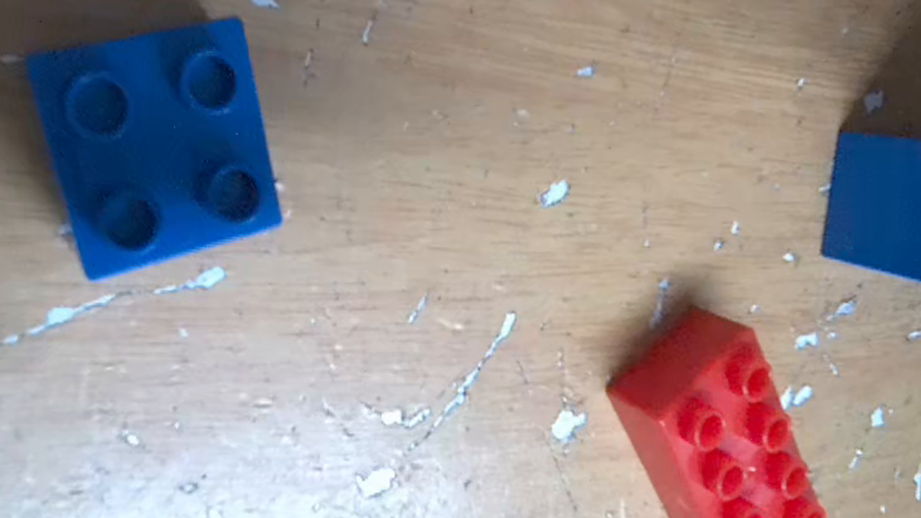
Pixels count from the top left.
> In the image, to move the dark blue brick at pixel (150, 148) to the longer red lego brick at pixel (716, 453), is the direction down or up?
down
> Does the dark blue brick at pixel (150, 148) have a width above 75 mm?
no
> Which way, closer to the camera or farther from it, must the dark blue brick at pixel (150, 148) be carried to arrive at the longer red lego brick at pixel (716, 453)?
farther
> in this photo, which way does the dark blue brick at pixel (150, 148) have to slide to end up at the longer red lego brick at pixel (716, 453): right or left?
right
